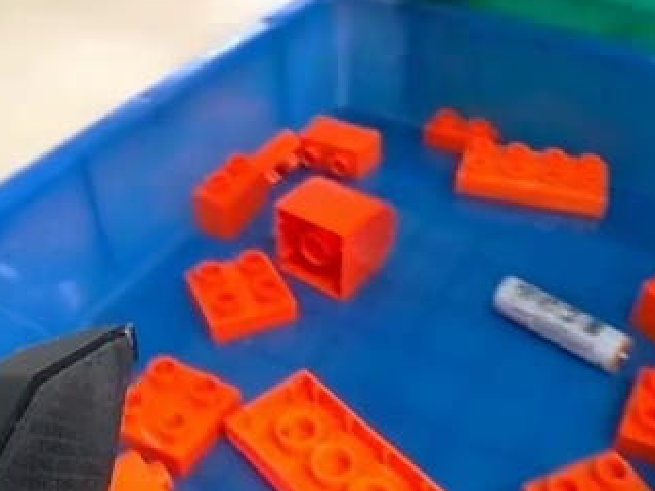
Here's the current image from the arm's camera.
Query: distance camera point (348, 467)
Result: Depth: 21.6 centimetres.
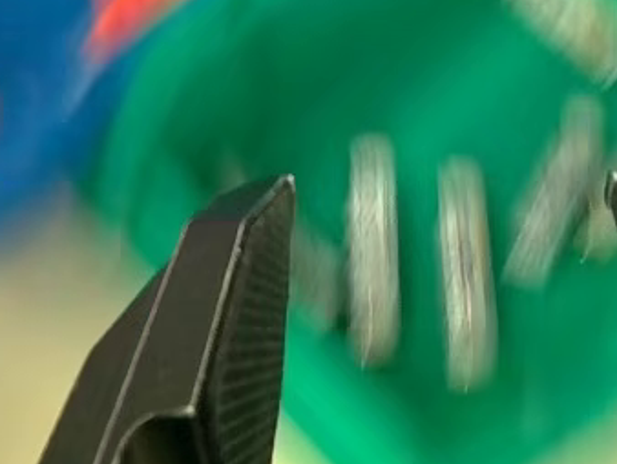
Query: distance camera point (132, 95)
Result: Depth: 15.3 centimetres.
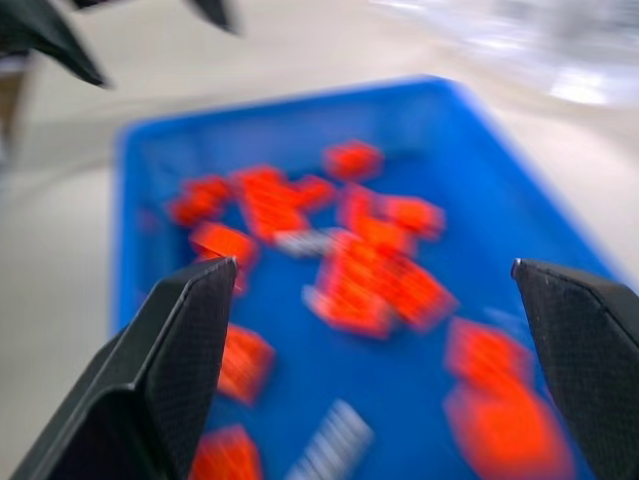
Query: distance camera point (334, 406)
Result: Depth: 20.0 centimetres.
